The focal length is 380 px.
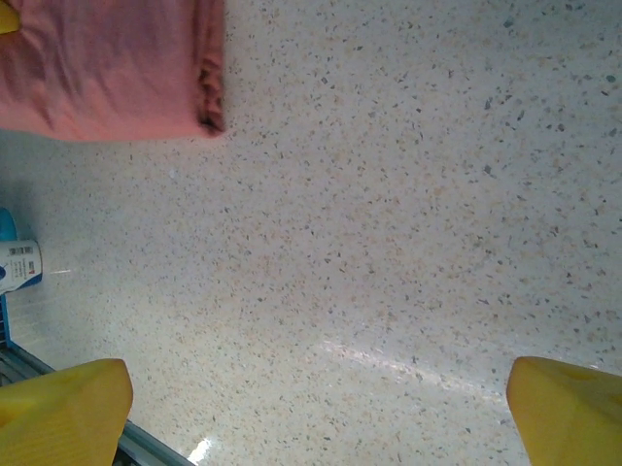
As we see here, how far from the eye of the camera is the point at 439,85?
197 mm

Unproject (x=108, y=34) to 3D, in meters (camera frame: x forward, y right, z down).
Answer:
(0.287, -0.156, -0.155)

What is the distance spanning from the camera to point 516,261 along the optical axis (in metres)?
0.187

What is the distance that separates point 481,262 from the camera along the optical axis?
19.7 centimetres

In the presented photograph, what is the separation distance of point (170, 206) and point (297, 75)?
16.8 cm

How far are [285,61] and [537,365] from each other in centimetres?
22.9

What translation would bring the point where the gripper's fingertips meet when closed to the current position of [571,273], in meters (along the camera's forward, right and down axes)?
(0.082, 0.119, -0.018)

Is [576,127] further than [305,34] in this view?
No

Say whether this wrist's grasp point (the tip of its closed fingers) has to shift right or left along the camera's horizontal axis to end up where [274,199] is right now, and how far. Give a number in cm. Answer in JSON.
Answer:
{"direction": "left", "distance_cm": 2.8}

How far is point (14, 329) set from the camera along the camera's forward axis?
0.613 m

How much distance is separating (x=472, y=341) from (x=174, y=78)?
0.825ft

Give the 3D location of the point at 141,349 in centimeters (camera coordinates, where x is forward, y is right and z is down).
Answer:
(39.7, -17.9, 11.8)

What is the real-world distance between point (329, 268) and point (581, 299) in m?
0.136

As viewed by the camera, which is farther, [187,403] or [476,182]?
[187,403]

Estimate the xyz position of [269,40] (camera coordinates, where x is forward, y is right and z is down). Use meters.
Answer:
(0.253, -0.029, -0.132)

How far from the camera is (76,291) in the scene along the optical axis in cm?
46.6

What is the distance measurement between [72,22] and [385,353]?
13.84 inches

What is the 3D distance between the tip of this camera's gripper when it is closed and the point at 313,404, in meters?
0.200

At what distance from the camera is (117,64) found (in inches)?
11.14

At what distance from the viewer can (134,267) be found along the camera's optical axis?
38.3cm

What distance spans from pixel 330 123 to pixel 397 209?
0.223ft

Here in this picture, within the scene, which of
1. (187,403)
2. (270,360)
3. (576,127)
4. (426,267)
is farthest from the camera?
(187,403)

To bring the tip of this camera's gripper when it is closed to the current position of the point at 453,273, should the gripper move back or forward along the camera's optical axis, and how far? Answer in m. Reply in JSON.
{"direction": "forward", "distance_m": 0.112}

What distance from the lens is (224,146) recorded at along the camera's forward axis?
289 millimetres

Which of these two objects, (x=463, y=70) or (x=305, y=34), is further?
(x=305, y=34)

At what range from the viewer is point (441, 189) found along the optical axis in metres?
0.203

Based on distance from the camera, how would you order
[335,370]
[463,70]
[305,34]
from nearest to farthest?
[463,70] → [305,34] → [335,370]
